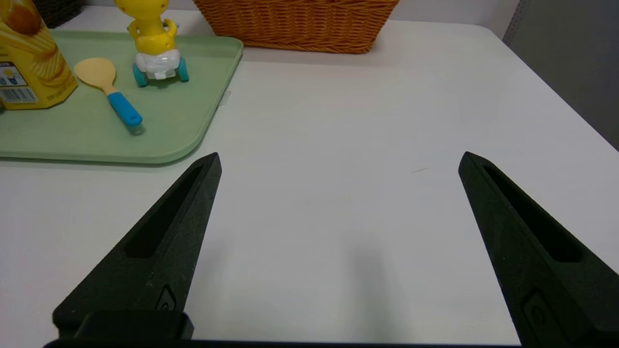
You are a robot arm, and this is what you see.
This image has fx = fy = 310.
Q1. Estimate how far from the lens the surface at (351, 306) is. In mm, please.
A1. 184mm

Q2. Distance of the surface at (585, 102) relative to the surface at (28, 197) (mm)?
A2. 931mm

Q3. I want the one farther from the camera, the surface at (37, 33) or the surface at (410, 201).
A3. the surface at (37, 33)

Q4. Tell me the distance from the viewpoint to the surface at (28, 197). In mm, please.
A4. 237mm

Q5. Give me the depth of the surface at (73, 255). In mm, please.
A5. 203mm

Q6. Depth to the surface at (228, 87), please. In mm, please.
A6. 366mm

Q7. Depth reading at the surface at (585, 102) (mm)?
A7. 668mm

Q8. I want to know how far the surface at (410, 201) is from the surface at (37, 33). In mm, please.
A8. 380mm

